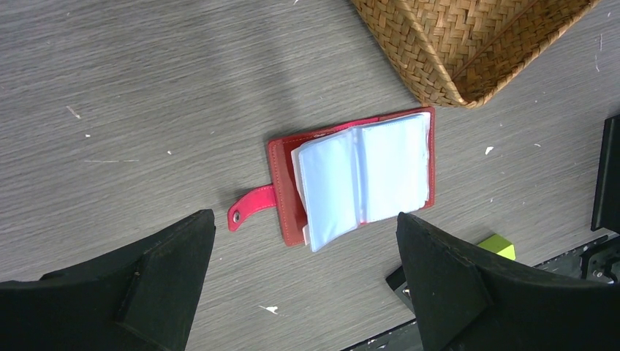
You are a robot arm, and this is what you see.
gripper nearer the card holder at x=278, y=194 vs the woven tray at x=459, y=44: The card holder.
